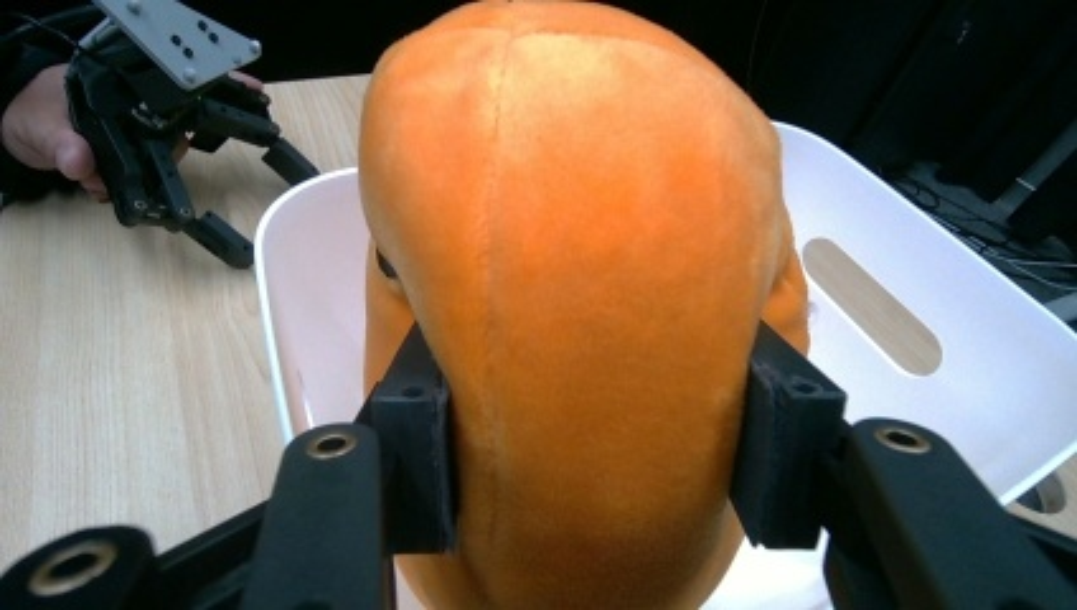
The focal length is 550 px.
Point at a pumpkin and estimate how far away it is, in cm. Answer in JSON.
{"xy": [572, 291], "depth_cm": 6.8}
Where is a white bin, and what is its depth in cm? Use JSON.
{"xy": [918, 255], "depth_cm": 23.5}
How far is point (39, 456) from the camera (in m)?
0.259
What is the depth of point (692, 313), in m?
0.071
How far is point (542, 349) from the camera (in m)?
0.070
